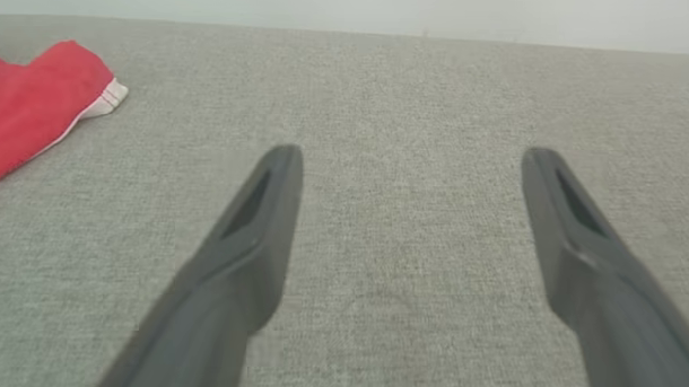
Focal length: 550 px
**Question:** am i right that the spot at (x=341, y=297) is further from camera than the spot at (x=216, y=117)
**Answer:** no

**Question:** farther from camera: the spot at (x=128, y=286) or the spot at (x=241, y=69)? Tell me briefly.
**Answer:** I think the spot at (x=241, y=69).

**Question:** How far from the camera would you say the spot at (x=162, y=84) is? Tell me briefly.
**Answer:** The camera is 29.8cm from the spot at (x=162, y=84).

